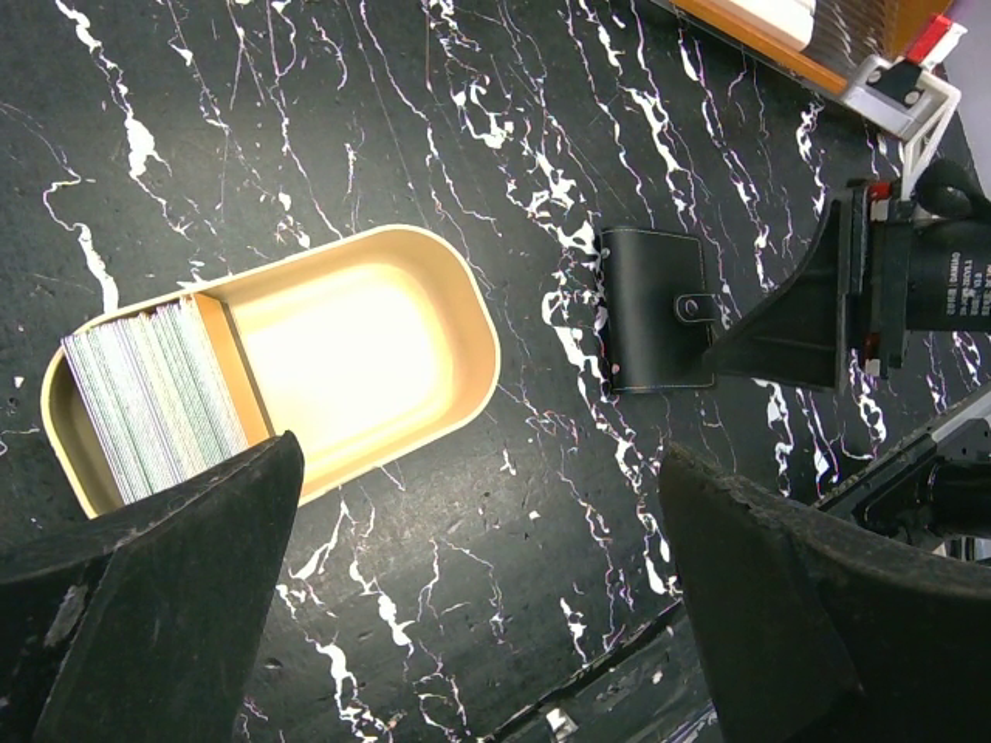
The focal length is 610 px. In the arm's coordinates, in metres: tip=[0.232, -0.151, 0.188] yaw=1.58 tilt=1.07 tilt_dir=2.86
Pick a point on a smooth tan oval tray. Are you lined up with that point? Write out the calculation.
Smooth tan oval tray: at (360, 341)
Where the gripper would land if it went straight down: (328, 452)
Offset right in the picture ≈ 0.015 m
Offset up in the picture ≈ 0.057 m
Picture right, in the arm's axes = (cos(yaw), sin(yaw)) = (cos(1.58), sin(1.58)) = (-0.009, 1.000)
Picture up, in the arm's axes = (-sin(yaw), cos(yaw)) = (-1.000, -0.009)
Move = offset right × picture right + offset up × picture up = 0.015 × (-0.009, 1.000) + 0.057 × (-1.000, -0.009) = (-0.057, 0.014) m
New position = tip + move = (0.232, -0.151) + (-0.057, 0.014) = (0.175, -0.137) m
Length of the move = √((-0.057)² + 0.014²) = 0.059 m
Lined up (within 0.02 m)? 0.059 ≥ 0.02, so no
